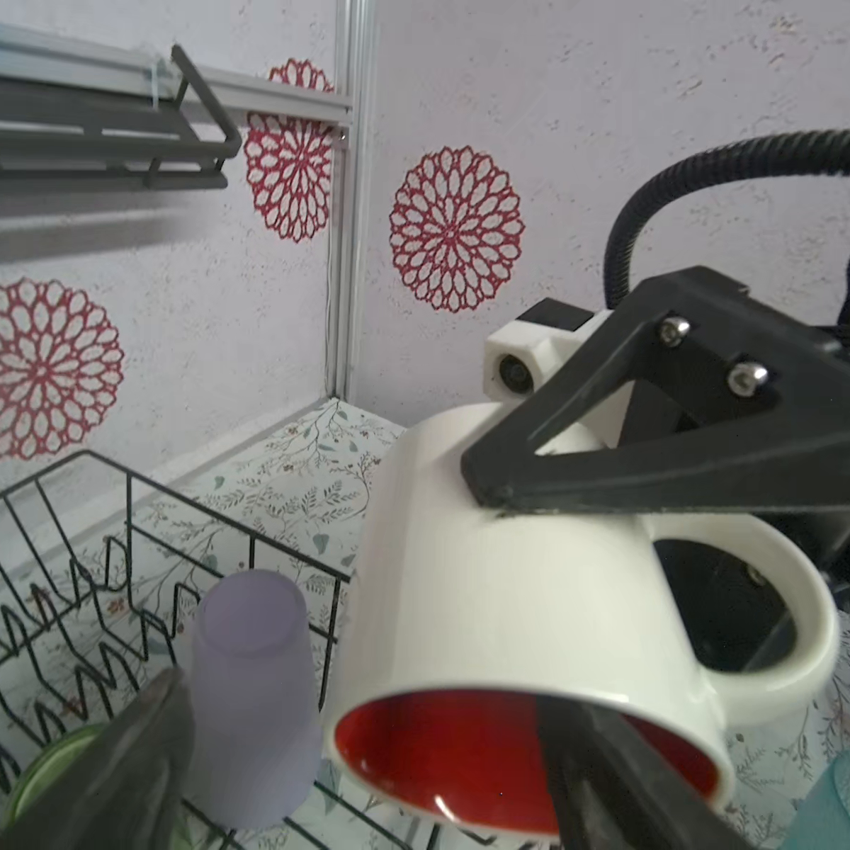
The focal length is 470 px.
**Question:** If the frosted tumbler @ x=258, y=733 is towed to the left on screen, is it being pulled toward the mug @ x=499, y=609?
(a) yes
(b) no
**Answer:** b

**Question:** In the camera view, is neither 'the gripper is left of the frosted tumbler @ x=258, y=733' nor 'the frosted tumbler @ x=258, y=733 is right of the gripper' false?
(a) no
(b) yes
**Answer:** a

